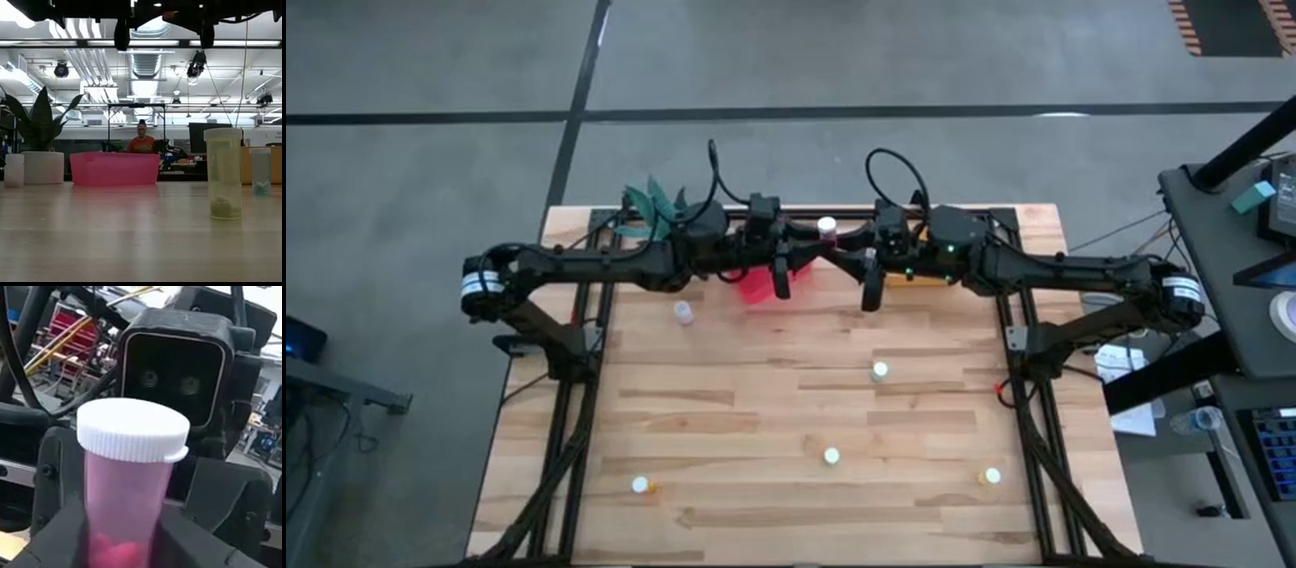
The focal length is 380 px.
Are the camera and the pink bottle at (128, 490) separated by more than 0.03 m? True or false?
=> true
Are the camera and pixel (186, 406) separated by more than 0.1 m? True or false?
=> true
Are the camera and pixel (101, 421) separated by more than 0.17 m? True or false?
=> false
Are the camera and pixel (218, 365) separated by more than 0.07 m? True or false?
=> true
